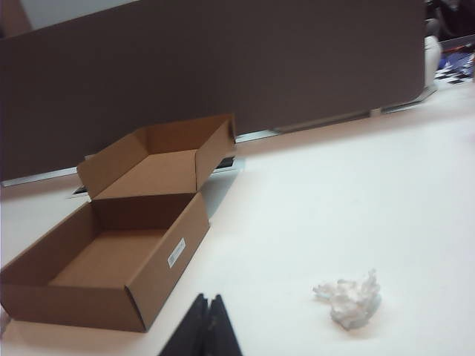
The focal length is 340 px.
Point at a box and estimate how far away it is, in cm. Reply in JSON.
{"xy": [127, 259], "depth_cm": 47.4}
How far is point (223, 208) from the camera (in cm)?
54.5
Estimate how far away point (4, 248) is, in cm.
59.9
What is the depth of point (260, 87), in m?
0.729
